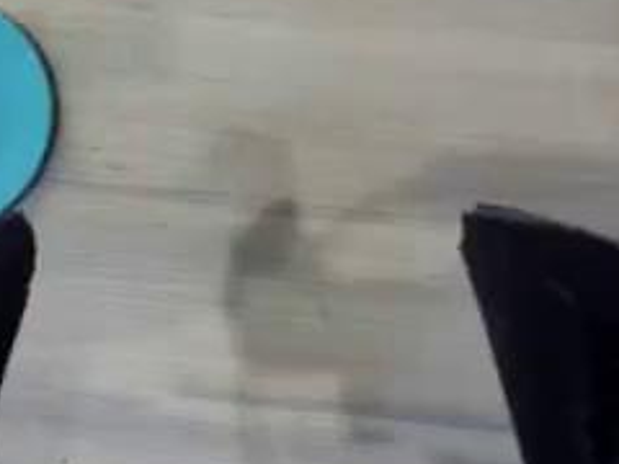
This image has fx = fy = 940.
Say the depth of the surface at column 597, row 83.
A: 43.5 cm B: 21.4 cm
A

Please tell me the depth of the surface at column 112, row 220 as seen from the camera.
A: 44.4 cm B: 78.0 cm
A

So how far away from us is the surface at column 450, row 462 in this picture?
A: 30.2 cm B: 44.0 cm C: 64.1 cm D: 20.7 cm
B

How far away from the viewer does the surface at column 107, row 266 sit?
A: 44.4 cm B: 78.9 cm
A

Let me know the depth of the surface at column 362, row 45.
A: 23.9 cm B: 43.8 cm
B

